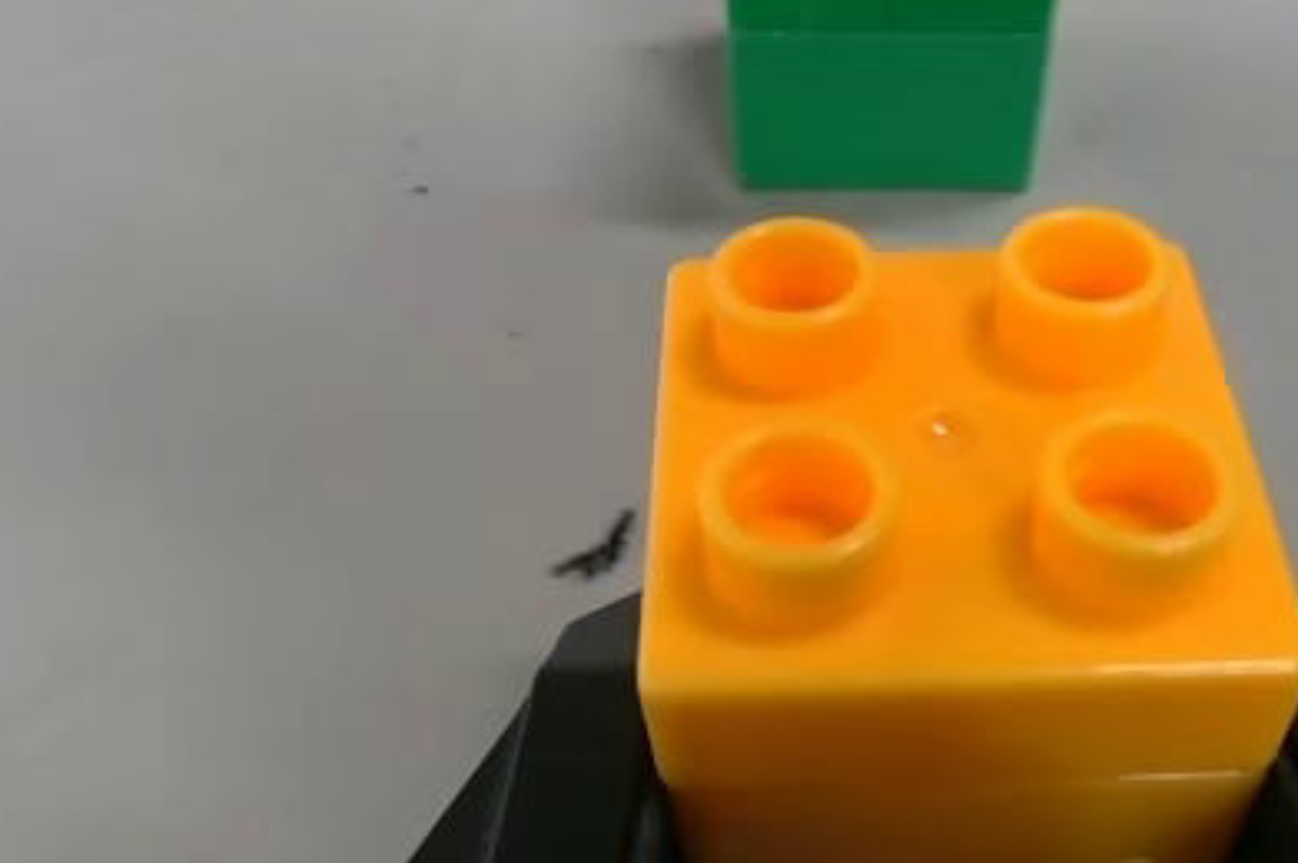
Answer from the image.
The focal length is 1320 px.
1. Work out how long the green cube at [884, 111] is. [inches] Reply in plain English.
The true length of the green cube at [884, 111], not its pixel size, is 1.2 in.
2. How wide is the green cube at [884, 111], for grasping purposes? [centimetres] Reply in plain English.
The width across the green cube at [884, 111] works out to 1.5 cm.
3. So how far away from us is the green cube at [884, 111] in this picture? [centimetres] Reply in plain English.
Seen from the camera, the green cube at [884, 111] lies at a depth of 12.9 cm.
